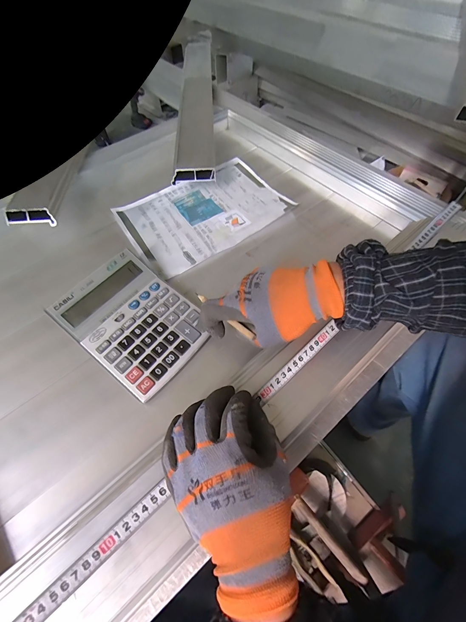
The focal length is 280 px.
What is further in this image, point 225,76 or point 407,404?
point 225,76

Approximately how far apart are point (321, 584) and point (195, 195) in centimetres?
86.2

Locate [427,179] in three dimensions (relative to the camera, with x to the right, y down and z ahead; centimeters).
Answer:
(99.4, -66.8, 141.0)

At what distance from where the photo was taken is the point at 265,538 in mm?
209

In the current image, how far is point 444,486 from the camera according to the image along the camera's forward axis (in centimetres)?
39.0

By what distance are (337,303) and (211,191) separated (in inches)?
15.60

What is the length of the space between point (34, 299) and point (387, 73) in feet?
3.98

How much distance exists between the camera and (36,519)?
286 millimetres

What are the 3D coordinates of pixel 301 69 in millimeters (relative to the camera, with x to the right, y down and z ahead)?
(380, -1340, 1540)

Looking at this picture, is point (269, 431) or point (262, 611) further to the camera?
point (269, 431)

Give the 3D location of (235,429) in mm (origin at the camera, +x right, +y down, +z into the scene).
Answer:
(2, 103, 242)

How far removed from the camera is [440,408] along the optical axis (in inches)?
16.60

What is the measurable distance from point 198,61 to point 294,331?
923 millimetres

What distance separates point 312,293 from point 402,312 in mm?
84

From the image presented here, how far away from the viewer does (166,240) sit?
0.49 metres

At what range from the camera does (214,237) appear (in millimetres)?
496

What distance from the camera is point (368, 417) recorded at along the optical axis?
729mm

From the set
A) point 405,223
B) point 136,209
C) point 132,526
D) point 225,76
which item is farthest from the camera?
point 225,76

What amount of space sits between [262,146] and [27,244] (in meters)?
0.53

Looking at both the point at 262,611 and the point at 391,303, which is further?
the point at 391,303

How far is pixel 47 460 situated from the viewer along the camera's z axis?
1.050 feet

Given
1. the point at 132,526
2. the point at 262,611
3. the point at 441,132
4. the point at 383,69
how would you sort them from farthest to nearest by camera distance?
the point at 441,132 → the point at 383,69 → the point at 132,526 → the point at 262,611

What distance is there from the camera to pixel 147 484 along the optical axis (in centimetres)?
27.6
